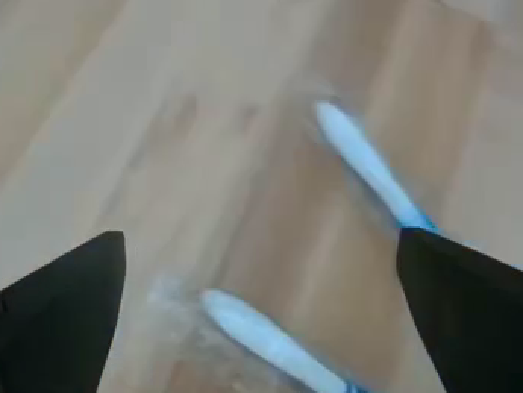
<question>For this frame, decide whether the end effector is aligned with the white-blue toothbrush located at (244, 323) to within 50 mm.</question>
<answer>no</answer>
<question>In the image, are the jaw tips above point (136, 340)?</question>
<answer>yes</answer>
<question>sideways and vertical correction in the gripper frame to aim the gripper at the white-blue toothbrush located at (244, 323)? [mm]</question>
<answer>left by 2 mm, down by 70 mm</answer>
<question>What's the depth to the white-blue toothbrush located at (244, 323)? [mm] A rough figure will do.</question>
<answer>about 187 mm</answer>
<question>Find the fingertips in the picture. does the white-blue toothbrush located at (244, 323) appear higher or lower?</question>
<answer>lower</answer>
